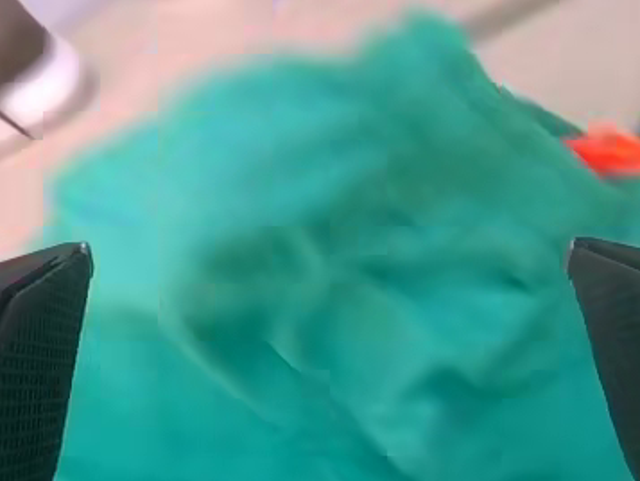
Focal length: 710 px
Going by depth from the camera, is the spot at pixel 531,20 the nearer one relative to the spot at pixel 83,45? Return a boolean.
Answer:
True
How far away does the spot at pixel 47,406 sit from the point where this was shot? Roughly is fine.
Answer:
8 cm
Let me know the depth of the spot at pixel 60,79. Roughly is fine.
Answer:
53 cm
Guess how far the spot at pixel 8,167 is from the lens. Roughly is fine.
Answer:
48 cm
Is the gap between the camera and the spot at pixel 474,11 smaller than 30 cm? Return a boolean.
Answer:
False
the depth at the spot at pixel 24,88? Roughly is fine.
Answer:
52 cm
